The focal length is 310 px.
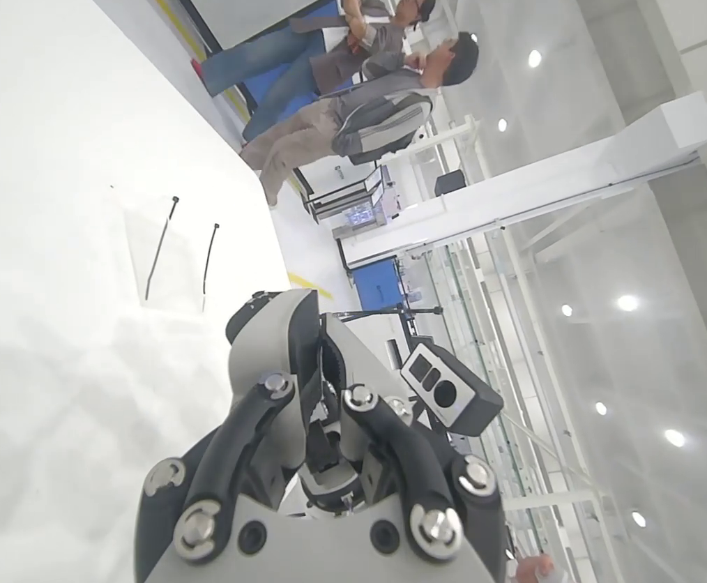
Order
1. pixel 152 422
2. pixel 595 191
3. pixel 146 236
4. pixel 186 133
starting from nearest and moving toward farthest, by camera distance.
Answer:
pixel 152 422 < pixel 146 236 < pixel 186 133 < pixel 595 191

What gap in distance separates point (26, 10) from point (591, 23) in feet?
12.879

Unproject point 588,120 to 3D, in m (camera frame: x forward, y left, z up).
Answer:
(3.019, -1.958, 1.470)

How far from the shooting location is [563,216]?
3.577 metres

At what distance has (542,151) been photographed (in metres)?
3.503

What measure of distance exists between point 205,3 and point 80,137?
2.181m

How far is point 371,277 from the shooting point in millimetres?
4177

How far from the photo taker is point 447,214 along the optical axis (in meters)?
3.315

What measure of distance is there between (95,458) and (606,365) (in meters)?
4.369

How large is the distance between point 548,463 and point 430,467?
5267 mm

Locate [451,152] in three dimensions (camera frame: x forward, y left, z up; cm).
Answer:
(420.9, -118.1, 177.0)

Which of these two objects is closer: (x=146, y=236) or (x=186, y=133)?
(x=146, y=236)

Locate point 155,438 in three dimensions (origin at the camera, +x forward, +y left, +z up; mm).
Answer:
(234, 165, -122)

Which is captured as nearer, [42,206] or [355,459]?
[355,459]

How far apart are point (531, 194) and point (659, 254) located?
3.457 ft

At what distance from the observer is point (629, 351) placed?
10.893 feet

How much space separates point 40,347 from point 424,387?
0.853ft

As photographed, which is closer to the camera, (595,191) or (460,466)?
(460,466)

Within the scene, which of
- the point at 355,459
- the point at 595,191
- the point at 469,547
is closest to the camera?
the point at 469,547

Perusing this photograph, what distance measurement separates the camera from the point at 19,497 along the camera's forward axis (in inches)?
5.47

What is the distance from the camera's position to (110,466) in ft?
0.630

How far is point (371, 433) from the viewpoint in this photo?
0.264 feet

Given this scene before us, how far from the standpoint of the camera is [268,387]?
0.278ft
